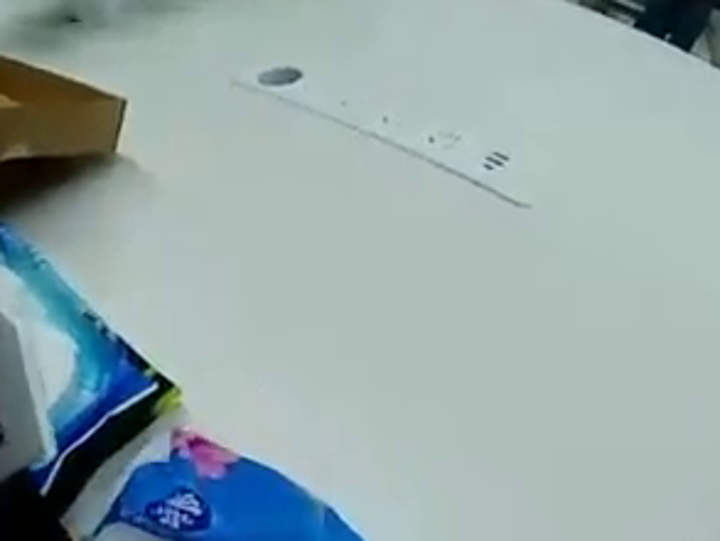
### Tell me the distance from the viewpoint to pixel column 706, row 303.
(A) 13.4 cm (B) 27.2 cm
B

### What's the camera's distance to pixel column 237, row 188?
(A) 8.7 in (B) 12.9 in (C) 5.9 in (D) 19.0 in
B

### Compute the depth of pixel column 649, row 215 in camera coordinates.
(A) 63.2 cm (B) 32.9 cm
B

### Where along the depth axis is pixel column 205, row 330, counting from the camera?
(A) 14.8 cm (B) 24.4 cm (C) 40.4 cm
B

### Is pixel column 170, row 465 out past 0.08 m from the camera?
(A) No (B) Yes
B

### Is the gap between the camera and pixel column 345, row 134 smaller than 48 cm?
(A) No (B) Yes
B

